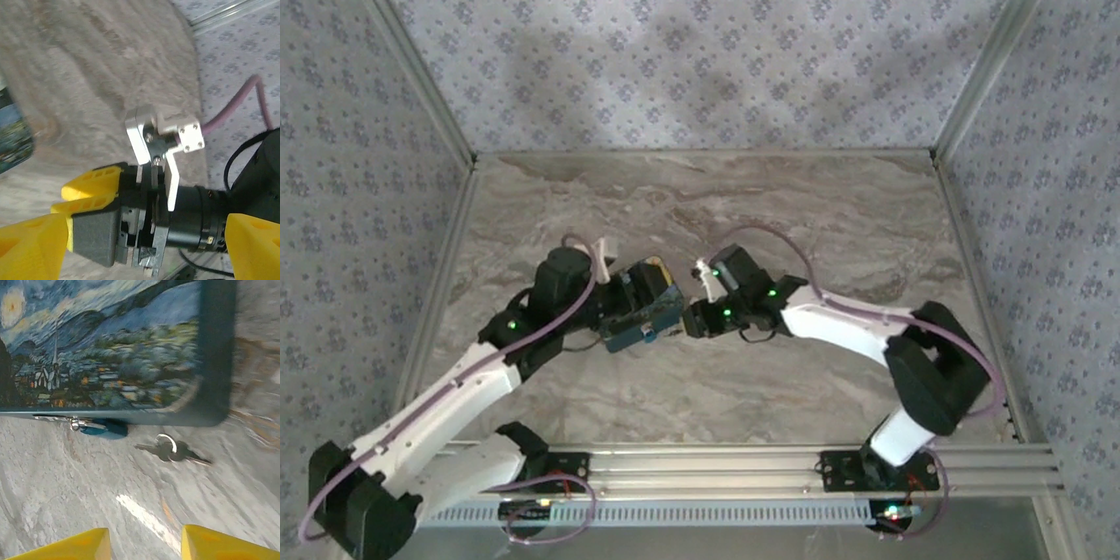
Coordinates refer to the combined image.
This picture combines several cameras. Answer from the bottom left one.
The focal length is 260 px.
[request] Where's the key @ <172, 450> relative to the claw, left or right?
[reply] right
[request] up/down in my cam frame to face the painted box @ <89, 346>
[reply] up
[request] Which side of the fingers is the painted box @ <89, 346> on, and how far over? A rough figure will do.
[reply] left: 1in
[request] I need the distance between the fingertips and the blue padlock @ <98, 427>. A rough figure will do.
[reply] 4in
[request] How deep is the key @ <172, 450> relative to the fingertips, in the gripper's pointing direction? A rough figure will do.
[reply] 3in
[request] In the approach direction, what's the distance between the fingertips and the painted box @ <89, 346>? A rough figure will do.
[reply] 2in
